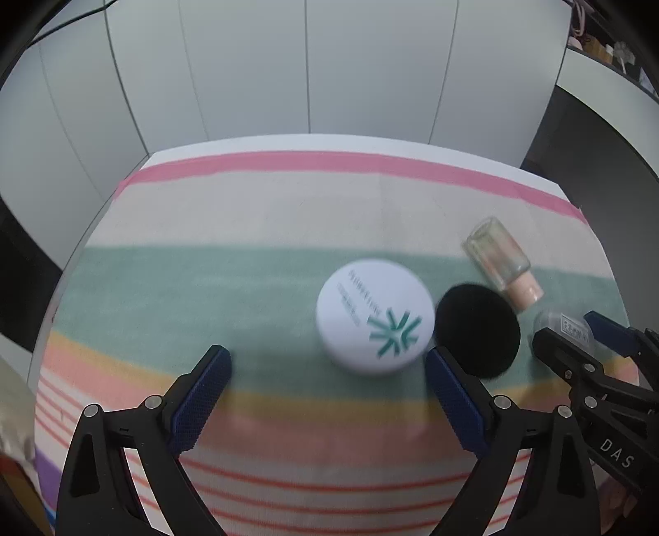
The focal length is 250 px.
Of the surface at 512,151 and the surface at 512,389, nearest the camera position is the surface at 512,389.
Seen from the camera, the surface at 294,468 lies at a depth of 88 millimetres.
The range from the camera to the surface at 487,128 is 697 millimetres.
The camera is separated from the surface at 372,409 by 103 millimetres.
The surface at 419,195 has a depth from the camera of 178 millimetres.
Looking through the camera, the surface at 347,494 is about 81 millimetres away.
